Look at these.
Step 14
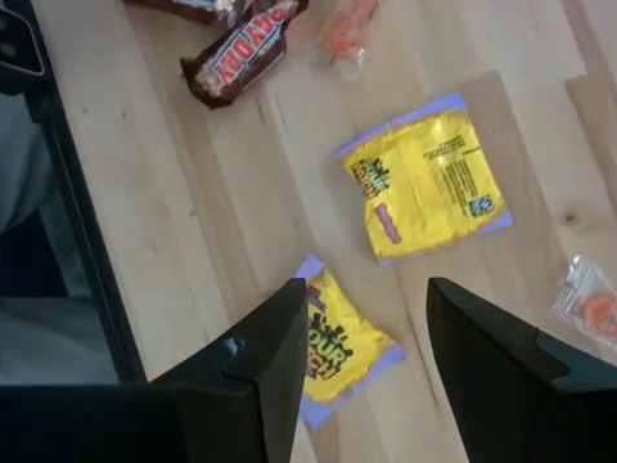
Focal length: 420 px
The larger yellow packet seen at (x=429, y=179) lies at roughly 23.1 cm from the camera.
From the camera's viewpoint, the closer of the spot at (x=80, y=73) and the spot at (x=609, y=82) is the spot at (x=609, y=82).
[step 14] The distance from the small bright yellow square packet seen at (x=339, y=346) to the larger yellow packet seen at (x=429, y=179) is 10.7 cm.
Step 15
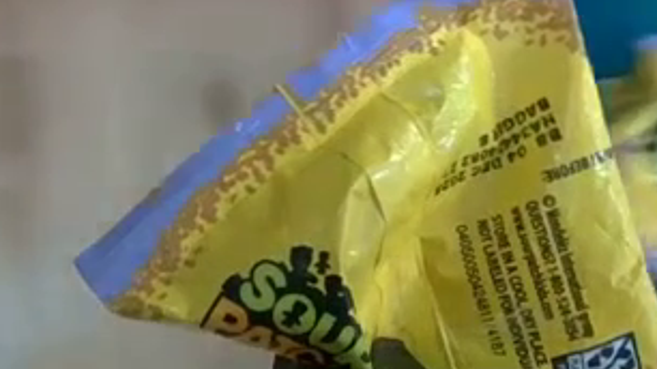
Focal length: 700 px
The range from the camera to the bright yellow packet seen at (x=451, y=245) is 10.5 cm.
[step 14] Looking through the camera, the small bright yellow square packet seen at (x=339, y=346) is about 23.5 cm away.
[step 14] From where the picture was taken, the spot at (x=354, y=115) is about 25.0 cm away.
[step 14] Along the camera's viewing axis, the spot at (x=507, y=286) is 23.0 cm out.
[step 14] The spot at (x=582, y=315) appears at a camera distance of 22.1 cm.
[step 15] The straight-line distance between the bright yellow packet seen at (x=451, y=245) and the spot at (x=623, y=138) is 15.1 cm.
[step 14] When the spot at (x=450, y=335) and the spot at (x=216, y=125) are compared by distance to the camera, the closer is the spot at (x=450, y=335).
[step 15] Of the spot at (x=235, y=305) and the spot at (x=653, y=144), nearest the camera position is the spot at (x=235, y=305).
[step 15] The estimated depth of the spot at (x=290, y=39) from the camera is 24.8 cm.
